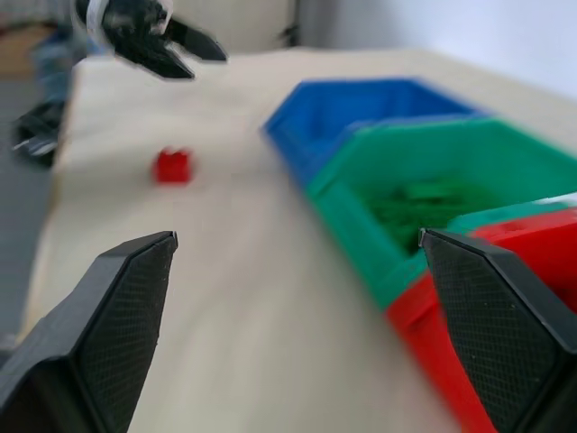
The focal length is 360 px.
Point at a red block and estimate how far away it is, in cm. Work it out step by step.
Pixel: (172, 166)
Edges: (151, 166), (192, 166)
Size in pixels = 192 - 151 = 41 px
Physical size ≈ 3.6 cm
Distance = focal length × physical size / size in pixels = 360 × 3.6 / 41 = 31.6 cm
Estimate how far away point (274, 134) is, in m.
0.346
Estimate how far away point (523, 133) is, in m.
0.273
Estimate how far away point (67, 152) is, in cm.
35.8
